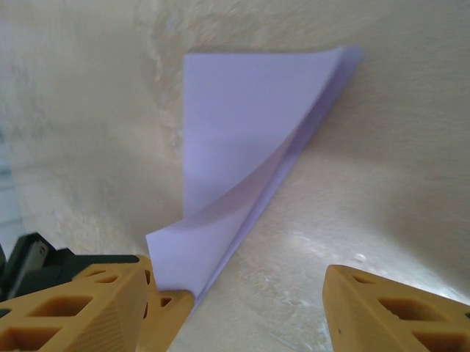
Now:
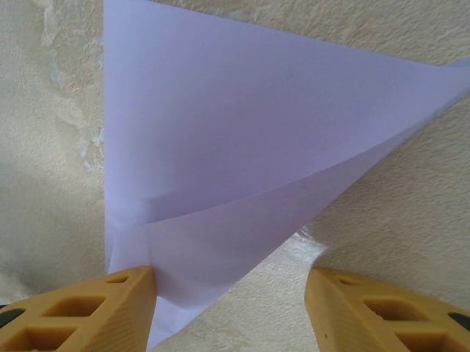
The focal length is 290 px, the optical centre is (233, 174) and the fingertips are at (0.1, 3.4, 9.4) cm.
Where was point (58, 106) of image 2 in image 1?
[161, 116]
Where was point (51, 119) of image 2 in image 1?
[157, 125]
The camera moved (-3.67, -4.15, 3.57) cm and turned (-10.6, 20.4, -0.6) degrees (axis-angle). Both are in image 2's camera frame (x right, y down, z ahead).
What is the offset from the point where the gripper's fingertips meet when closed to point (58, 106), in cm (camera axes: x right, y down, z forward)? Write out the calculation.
In image 1: (161, 116)
Lens distortion: small
Without the rotation = (161, 116) rotated by (10.6, -20.4, 0.6) degrees = (26, 39)
Parallax in y = 39 − 106 = -67 px
Pixels from centre = 39 − 174 = -135 px
Depth = (focal length × move down − pixels from centre × move ahead) / parallax = (290 × (-4.15) − (-135) × 3.57) / (-67) = (-1203.5 − (-481.95)) / (-67) = -721.55 / (-67) = 10.8 cm
Right of the camera = (x − centre x) × depth / focal length = (58 − 233) × 10.8 / 290 = -6.5 cm
Down from the camera = (y − centre y) × depth / focal length = (106 − 174) × 10.8 / 290 = -2.5 cm
Offset = (right, down, depth) − fingertips = (-6.5, -2.5, 10.8) − (0.1, 3.4, 9.4) = (-6.6, -5.9, 1.4) cm
Between the fingers? no
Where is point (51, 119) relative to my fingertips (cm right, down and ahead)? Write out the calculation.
In image 1: (157, 125)
Lens distortion: small
Without the rotation = (157, 125) rotated by (10.6, -20.4, 0.6) degrees = (21, 50)
Parallax in y = 50 − 119 = -69 px
Pixels from centre = 50 − 174 = -124 px
Depth = (focal length × move down − pixels from centre × move ahead) / parallax = (290 × (-4.15) − (-124) × 3.57) / (-69) = (-1203.5 − (-442.68)) / (-69) = -760.82 / (-69) = 11.0 cm
Right of the camera = (x − centre x) × depth / focal length = (51 − 233) × 11.0 / 290 = -6.9 cm
Down from the camera = (y − centre y) × depth / focal length = (119 − 174) × 11.0 / 290 = -2.1 cm
Offset = (right, down, depth) − fingertips = (-6.9, -2.1, 11.0) − (0.1, 3.4, 9.4) = (-7.0, -5.5, 1.6) cm
Between the fingers? no
